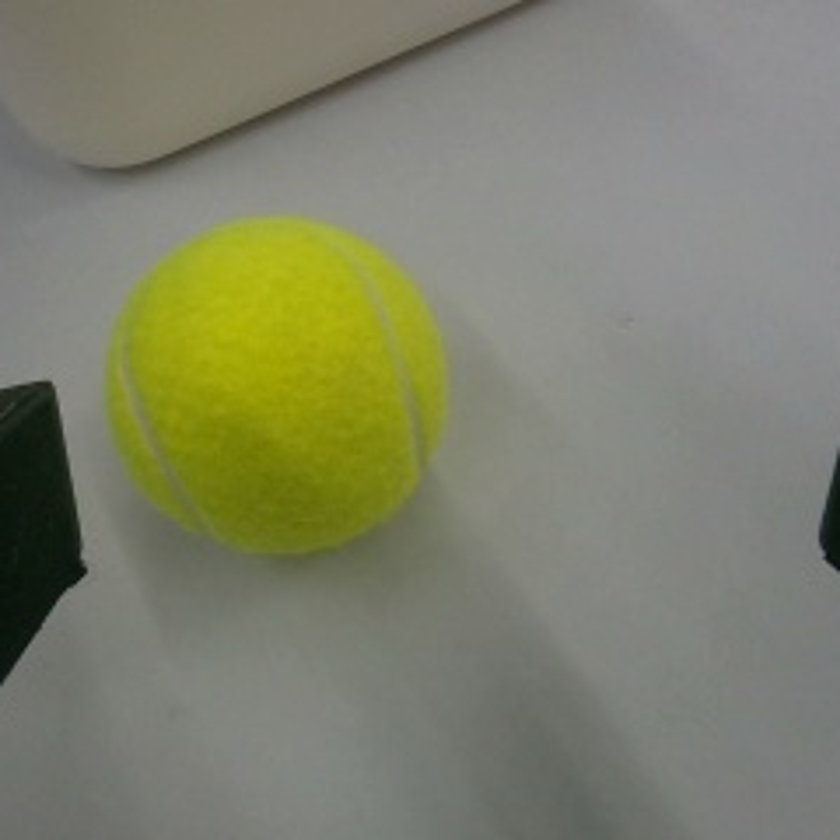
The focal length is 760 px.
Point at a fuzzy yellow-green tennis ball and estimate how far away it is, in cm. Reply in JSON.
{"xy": [274, 383], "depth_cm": 12.6}
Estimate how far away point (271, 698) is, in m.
0.155
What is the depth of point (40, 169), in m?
0.251
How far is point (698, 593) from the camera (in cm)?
16.4
